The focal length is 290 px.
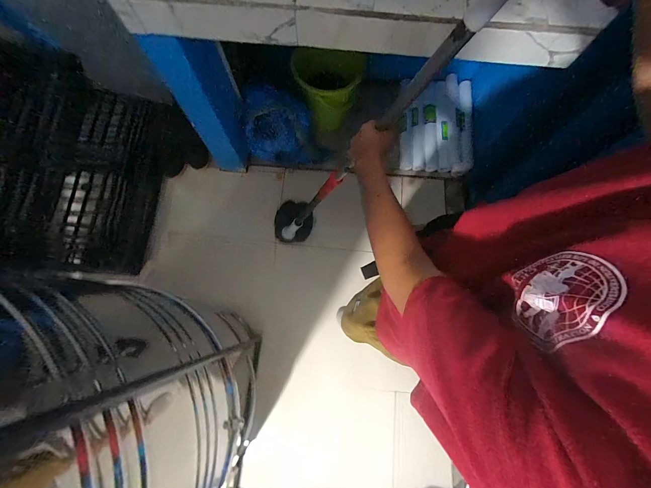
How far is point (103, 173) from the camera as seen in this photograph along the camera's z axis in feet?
4.743

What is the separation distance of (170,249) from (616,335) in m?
1.601

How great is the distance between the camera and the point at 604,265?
187 millimetres

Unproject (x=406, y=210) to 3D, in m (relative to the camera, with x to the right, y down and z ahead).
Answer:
(0.449, -0.187, 1.599)

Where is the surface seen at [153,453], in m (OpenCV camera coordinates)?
(-0.408, 0.495, 0.686)

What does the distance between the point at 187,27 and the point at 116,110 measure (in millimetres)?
902

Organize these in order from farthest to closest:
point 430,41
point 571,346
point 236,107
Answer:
point 236,107, point 430,41, point 571,346

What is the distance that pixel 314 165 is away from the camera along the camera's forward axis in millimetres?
1560

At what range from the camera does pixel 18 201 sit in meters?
1.239

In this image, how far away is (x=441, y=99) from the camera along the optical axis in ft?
4.995

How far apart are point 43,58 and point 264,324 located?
4.660 feet

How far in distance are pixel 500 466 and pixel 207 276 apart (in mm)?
1516

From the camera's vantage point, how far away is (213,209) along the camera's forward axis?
5.187ft

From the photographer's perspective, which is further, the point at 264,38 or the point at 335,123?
the point at 335,123

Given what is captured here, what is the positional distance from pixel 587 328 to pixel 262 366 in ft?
4.655

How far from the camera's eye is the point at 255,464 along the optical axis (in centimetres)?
120.0

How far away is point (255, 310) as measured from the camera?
149.2cm

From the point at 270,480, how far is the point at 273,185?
1.369 meters

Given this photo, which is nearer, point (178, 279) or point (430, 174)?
point (178, 279)

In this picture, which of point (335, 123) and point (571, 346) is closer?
point (571, 346)

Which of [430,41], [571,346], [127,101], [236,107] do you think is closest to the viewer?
[571,346]

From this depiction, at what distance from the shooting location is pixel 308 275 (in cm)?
165.4

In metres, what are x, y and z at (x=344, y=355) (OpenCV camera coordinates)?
(0.106, 0.610, 1.585)
